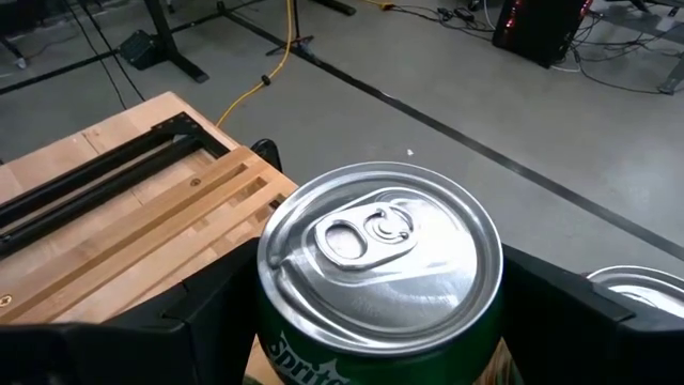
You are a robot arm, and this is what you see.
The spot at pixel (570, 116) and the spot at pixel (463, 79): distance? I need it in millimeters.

Approximately 658mm

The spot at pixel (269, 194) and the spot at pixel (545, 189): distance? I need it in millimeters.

Approximately 1659mm

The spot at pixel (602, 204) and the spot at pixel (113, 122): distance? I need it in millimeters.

Approximately 1843mm

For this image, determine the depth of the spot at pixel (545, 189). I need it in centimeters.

Approximately 161.9cm

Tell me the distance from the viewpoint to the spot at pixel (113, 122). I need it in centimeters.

Approximately 59.9cm

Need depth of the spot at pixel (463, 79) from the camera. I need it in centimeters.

Approximately 223.1cm

